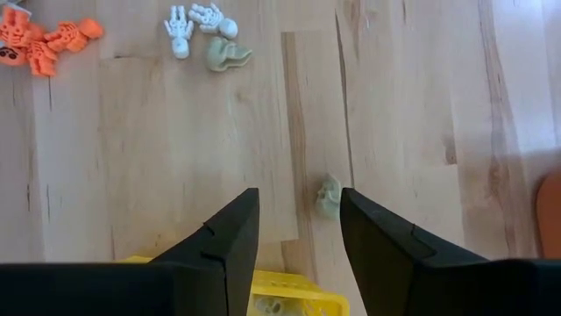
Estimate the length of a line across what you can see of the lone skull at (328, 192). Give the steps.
Actual size ≈ 3.2 cm
Edges: (326, 217), (330, 174)
Apparent size = √((330 - 326)² + (217 - 174)²) = 43 px
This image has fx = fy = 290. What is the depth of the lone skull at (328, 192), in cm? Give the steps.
Distance = focal length · actual size / apparent size = 290 · 3.2 / 43 = 21.6 cm
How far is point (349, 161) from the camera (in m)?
0.22
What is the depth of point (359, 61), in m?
0.22
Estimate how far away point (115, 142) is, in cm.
20.1
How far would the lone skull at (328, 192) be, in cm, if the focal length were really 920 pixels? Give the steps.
Distance = focal length · actual size / apparent size = 920 · 3.2 / 43 = 68.5 cm
